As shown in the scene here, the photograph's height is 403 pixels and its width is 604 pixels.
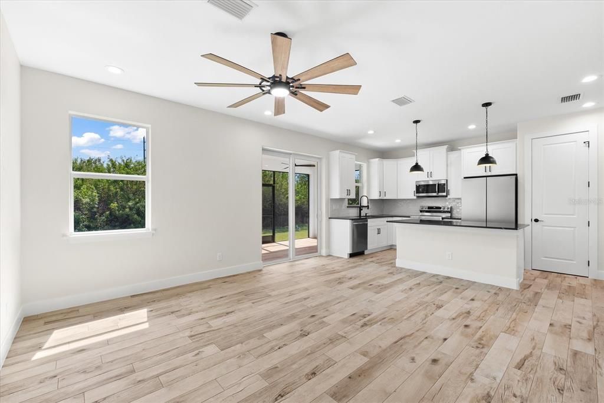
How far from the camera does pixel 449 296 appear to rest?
146 inches

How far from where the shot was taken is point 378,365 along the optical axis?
216cm

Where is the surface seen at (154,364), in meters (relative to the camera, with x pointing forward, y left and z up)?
(2.19, 1.20, -1.32)

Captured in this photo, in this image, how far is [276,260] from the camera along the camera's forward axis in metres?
5.73

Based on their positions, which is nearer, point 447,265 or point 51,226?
point 51,226

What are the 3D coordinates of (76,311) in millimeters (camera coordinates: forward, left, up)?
(3227, 2685, -1306)

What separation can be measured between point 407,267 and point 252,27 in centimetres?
469

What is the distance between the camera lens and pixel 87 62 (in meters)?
3.02

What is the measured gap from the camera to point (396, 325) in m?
2.85

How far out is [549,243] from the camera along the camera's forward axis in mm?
4945

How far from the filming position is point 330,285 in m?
4.22

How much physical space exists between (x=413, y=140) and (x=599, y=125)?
3156 mm

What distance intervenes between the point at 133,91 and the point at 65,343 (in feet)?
10.3

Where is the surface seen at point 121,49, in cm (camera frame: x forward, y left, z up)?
(276, 184, 155)

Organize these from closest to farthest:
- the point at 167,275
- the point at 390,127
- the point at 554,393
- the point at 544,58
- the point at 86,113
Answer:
the point at 554,393, the point at 544,58, the point at 86,113, the point at 167,275, the point at 390,127

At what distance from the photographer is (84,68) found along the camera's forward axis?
3.14 meters

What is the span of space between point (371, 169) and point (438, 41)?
5276 millimetres

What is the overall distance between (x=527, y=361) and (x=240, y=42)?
377 centimetres

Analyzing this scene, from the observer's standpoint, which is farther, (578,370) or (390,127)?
(390,127)

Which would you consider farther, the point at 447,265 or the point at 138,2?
the point at 447,265

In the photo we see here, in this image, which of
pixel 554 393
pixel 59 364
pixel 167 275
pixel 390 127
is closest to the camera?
pixel 554 393

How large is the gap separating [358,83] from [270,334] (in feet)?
10.3

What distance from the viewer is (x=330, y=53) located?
9.25 ft
